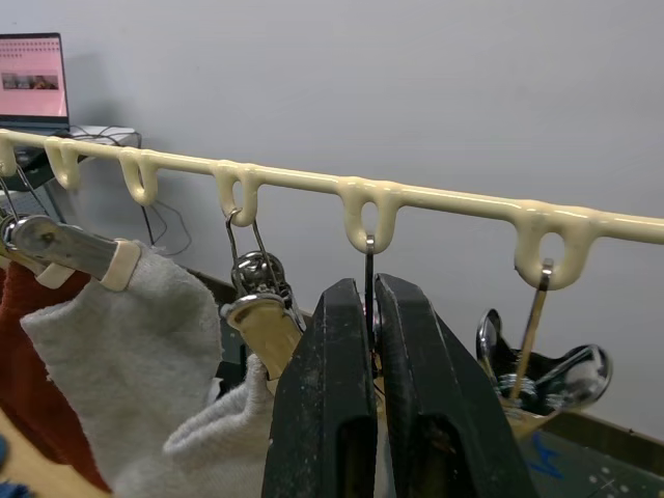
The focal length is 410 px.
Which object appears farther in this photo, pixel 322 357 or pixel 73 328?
pixel 73 328

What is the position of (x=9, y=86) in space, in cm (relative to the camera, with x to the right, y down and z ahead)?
(-83.2, -41.7, 103.2)

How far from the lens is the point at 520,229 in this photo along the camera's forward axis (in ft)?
0.370

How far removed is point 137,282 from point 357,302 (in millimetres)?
146

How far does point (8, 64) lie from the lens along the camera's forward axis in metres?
1.025

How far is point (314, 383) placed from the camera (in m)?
0.066

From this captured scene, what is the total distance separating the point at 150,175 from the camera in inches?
6.08

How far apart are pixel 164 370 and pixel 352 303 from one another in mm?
164

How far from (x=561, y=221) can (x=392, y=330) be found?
6.1 cm

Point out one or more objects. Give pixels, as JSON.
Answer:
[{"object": "dark metal clip", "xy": [367, 272]}]

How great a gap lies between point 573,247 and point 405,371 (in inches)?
2.96

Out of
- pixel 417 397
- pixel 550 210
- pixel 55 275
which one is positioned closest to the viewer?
pixel 417 397

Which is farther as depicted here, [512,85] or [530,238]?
[512,85]

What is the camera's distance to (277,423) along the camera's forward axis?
63 millimetres

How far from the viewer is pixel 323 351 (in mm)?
70

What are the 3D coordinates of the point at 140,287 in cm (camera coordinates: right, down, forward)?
(-9.2, 1.9, 19.3)

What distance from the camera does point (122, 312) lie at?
197 millimetres

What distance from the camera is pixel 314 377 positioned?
0.067m
